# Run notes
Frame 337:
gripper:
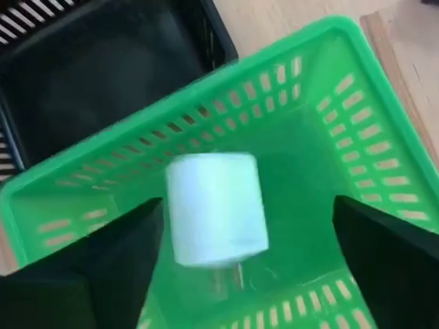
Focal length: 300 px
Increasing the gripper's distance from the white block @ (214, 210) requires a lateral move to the right.
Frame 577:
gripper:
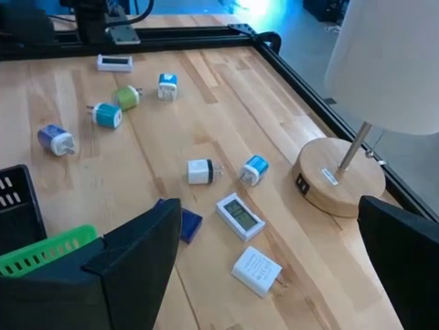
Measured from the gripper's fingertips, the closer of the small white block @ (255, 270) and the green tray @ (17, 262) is the small white block.
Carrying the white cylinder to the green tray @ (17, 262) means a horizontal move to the left in the frame.
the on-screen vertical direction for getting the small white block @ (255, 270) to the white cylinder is up
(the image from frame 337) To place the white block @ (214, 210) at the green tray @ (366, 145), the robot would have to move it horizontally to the right in the image.
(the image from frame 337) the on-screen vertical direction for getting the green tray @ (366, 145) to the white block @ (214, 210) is down
